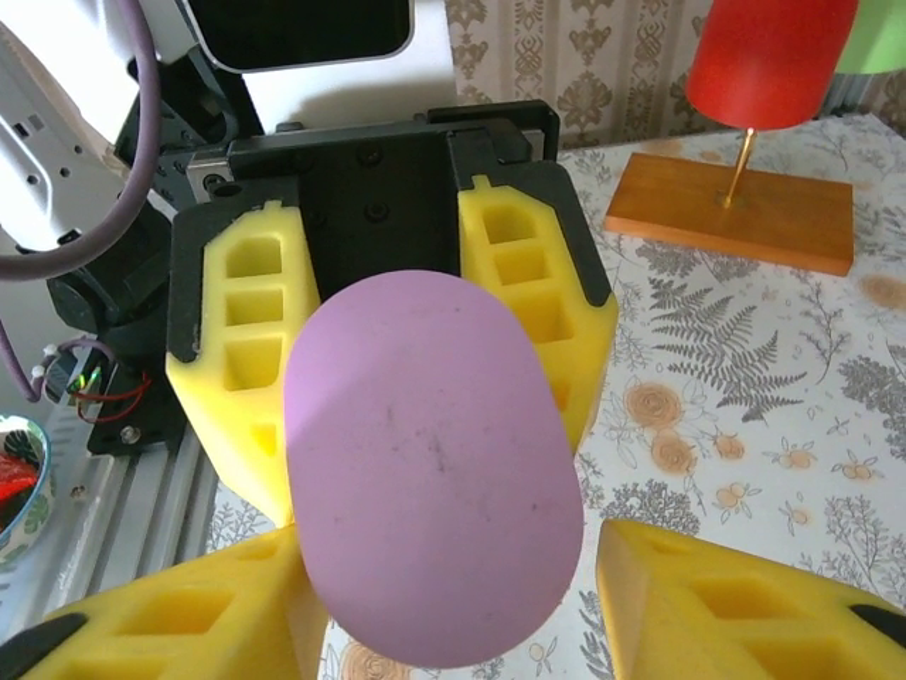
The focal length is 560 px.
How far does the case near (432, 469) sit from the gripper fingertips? around 28 mm
